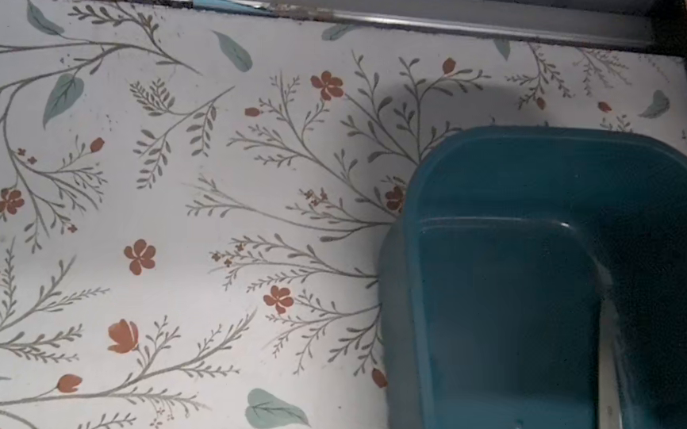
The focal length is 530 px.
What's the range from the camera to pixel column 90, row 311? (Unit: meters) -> Around 0.239 m.
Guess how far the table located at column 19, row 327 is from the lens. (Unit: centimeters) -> Around 22.5 cm.
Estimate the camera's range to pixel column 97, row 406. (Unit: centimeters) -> Around 22.3 cm.
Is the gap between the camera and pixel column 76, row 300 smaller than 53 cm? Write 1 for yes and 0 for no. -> 1
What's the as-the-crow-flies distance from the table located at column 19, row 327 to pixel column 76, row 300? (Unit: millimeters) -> Around 29 mm.
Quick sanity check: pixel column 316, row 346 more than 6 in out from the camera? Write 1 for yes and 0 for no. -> 1
